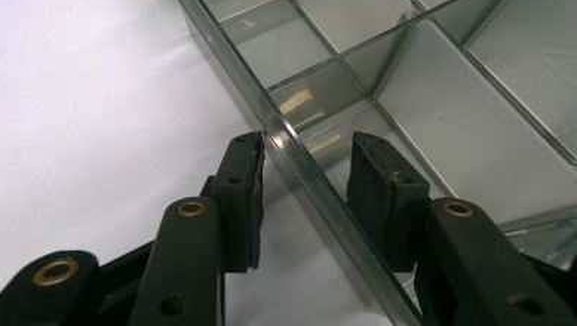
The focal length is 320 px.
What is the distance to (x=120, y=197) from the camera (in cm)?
10.8

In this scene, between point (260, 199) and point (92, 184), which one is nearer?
point (260, 199)

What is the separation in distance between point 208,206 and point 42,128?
0.091 m

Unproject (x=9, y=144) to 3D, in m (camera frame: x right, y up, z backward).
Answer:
(-0.099, 0.007, -0.113)

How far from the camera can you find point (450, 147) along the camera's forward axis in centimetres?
10.1

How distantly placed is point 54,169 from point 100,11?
73 mm

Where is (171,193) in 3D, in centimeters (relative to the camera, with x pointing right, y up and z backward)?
(-4.0, -1.0, -11.0)

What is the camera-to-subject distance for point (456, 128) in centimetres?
9.5

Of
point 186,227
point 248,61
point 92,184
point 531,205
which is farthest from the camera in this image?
point 248,61

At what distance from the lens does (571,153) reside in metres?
0.118

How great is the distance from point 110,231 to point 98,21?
0.298 ft

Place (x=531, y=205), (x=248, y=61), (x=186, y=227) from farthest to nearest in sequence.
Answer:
1. (x=248, y=61)
2. (x=531, y=205)
3. (x=186, y=227)

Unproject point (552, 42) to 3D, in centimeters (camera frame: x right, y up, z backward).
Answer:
(8.7, 4.0, -10.6)

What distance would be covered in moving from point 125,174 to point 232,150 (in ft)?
0.166

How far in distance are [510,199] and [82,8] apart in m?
0.176

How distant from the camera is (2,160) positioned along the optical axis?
4.34 inches

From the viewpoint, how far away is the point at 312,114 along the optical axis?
110 mm

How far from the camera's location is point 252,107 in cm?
8.9

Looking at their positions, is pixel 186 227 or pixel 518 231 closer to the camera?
pixel 186 227

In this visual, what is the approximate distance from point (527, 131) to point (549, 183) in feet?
0.045

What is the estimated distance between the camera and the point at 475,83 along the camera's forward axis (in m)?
0.081

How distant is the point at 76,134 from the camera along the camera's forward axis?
11.5cm

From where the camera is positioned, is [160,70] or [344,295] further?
[160,70]
